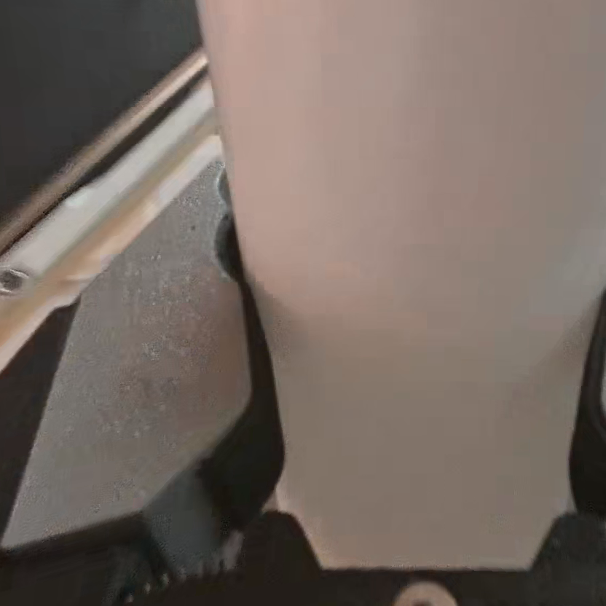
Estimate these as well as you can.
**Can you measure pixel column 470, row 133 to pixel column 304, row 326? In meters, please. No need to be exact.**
The distance from pixel column 470, row 133 to pixel column 304, row 326 is 0.04m.

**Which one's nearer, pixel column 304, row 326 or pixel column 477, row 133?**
Between pixel column 304, row 326 and pixel column 477, row 133, the lens is nearest to pixel column 477, row 133.

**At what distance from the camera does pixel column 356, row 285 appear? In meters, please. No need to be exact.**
Pixel column 356, row 285 lies at roughly 0.08m from the camera.

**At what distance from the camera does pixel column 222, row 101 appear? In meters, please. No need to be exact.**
Pixel column 222, row 101 appears at a camera distance of 0.08m.

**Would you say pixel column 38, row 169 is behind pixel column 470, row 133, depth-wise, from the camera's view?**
yes

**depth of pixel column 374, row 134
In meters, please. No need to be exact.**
The camera is separated from pixel column 374, row 134 by 0.06m.

